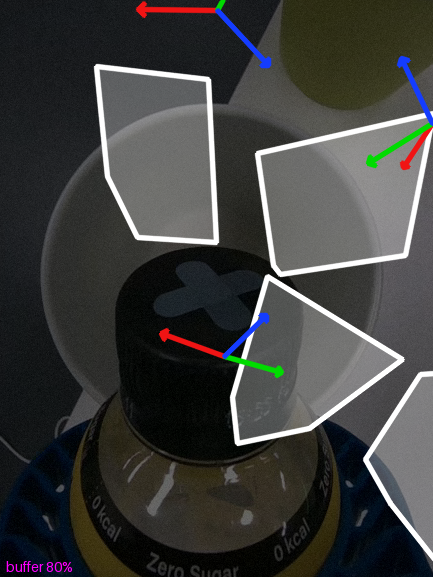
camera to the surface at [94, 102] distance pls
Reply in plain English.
The camera depth at the surface at [94, 102] is 118.7 cm.
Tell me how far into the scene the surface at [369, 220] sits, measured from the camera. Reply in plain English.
The distance from the camera to the surface at [369, 220] is 24.3 cm.
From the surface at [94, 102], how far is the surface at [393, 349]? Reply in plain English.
The surface at [94, 102] and the surface at [393, 349] sit about 110.5 cm from each other.
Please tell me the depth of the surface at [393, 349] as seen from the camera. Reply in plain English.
The depth of the surface at [393, 349] is 47.5 cm.
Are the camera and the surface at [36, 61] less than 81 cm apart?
no
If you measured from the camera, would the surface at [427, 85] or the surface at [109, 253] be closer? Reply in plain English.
Checking the surface at [427, 85] against the surface at [109, 253], the one with less depth is the surface at [109, 253].
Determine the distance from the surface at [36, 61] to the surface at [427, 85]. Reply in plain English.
The straight-line distance between the surface at [36, 61] and the surface at [427, 85] is 115.4 cm.
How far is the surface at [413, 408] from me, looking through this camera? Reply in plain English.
The camera sees the surface at [413, 408] at a depth of 47.8 cm.
